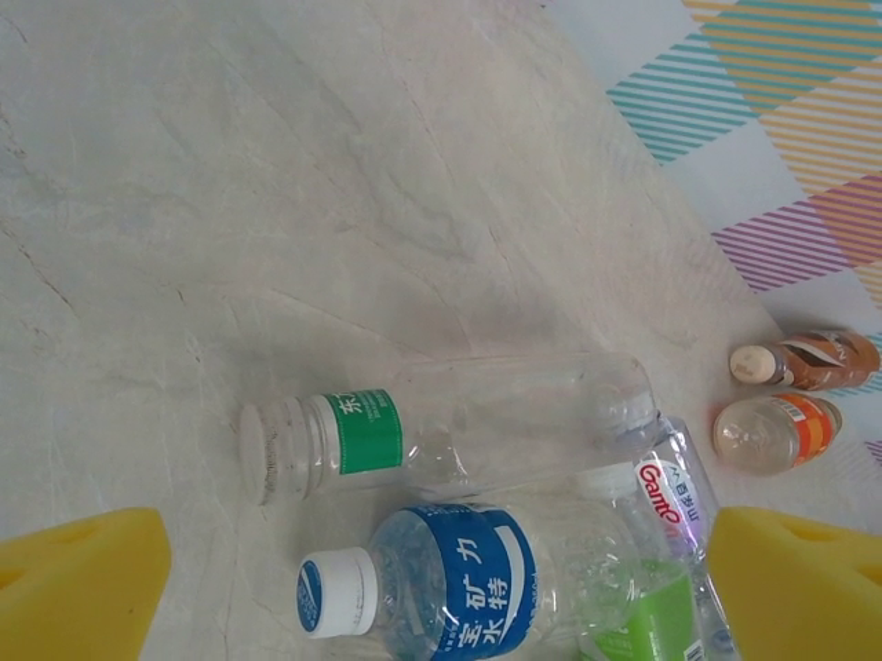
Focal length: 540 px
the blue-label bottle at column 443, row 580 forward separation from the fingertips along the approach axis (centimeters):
7.3
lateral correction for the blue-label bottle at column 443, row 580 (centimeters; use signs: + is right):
+0.3
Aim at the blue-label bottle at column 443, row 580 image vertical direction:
down
